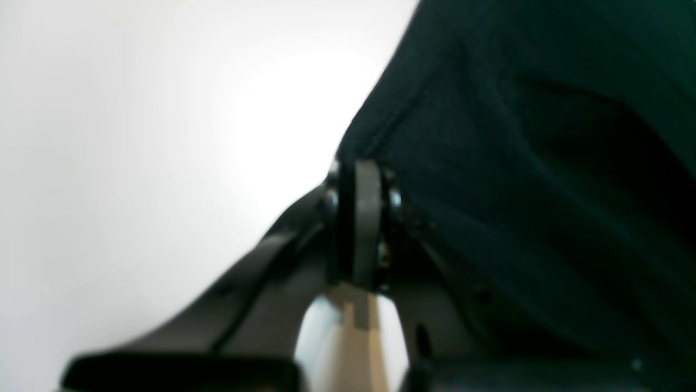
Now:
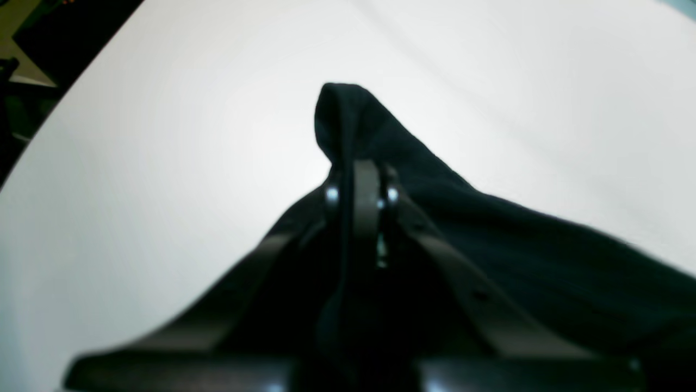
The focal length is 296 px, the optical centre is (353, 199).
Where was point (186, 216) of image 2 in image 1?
[85, 51]
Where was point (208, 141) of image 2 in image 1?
out of view
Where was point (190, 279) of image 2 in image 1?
[76, 171]
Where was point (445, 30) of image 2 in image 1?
out of view
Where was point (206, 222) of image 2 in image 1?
[127, 74]
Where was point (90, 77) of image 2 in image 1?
out of view
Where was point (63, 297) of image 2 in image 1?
out of view
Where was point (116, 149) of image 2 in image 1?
out of view
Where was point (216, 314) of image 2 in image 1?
on the gripper
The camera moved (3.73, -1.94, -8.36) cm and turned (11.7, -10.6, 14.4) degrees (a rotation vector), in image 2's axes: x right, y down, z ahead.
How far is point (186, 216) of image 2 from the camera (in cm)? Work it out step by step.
In image 1: (85, 51)
Lens distortion: small
Corrected for the turn = (85, 51) rotated by (-11.7, 10.6, -14.4) degrees = (166, 185)
Disparity in y = 185 - 216 = -31 px
Pixels from centre = 185 - 199 = -14 px
Depth = (focal length * move down - pixels from centre * move ahead) / disparity = (296 * (-1.94) - (-14) * (-8.36)) / (-31) = (-574.24 - 117.04) / (-31) = -691.28 / (-31) = 22.3 cm
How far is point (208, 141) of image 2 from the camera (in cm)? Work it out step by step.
In image 1: out of view, so can't triangulate
Depth ~ 24.3 cm
